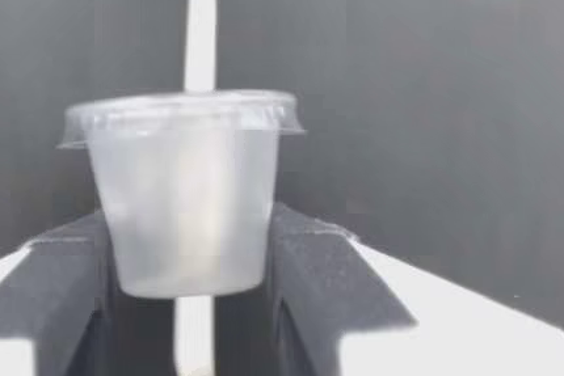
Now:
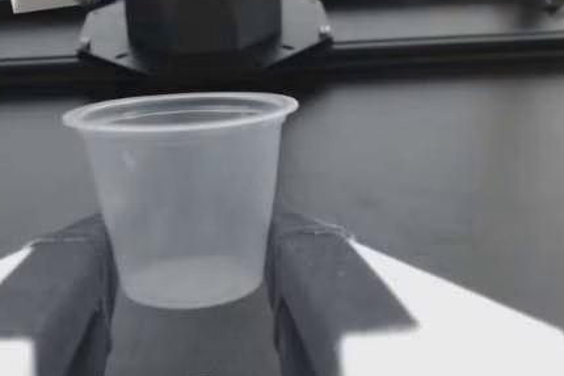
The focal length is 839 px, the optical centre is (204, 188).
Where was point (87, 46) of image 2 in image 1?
out of view
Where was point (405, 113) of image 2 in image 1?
out of view
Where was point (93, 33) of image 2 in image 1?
out of view
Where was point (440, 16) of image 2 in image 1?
out of view
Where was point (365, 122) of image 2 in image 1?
out of view
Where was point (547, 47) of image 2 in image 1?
out of view
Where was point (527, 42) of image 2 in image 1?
out of view
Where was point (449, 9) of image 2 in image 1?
out of view
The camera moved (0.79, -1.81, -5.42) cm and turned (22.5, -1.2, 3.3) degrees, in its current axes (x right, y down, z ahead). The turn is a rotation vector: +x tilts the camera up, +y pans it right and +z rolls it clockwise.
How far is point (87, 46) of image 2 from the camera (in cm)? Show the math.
Match in image 1: out of view, so can't triangulate
Depth: about 64.3 cm
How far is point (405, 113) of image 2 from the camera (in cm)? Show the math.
Match in image 1: out of view, so can't triangulate
Depth: about 56.0 cm
